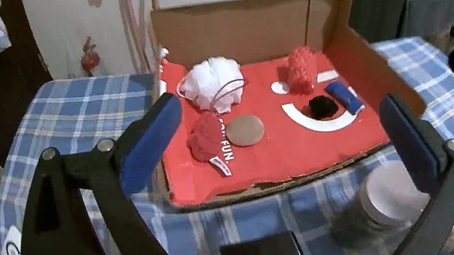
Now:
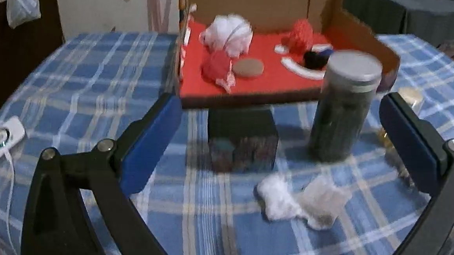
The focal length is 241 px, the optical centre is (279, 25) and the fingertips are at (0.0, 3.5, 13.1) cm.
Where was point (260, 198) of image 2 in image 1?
out of view
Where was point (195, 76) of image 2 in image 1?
[184, 160]
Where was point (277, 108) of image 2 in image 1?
[291, 193]
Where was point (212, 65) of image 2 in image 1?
[201, 145]
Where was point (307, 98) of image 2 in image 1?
[323, 176]
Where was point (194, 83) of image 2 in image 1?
[185, 173]
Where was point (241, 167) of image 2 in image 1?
out of view
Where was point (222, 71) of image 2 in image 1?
[215, 148]
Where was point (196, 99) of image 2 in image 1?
[193, 206]
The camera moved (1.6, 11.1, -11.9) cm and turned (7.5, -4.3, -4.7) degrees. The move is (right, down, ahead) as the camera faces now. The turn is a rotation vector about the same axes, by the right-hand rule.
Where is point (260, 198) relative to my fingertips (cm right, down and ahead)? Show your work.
In image 1: out of view, so can't triangulate
Depth ≈ 19.8 cm
Right of the camera ≈ -1.9 cm
Down from the camera ≈ 17.4 cm
From the fingertips = (right, down, depth) - fingertips = (-1.9, 17.4, 19.8) - (0.0, 3.5, 13.1) = (-1.9, 13.9, 6.7) cm
Between the fingers? no
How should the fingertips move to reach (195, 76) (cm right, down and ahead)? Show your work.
In image 1: (184, 160)
Lens distortion: too large to triangulate
Depth ≈ 35.4 cm
Right of the camera ≈ -13.1 cm
Down from the camera ≈ 7.9 cm
From the fingertips = (right, down, depth) - fingertips = (-13.1, 7.9, 35.4) - (0.0, 3.5, 13.1) = (-13.1, 4.4, 22.3) cm
Between the fingers? no
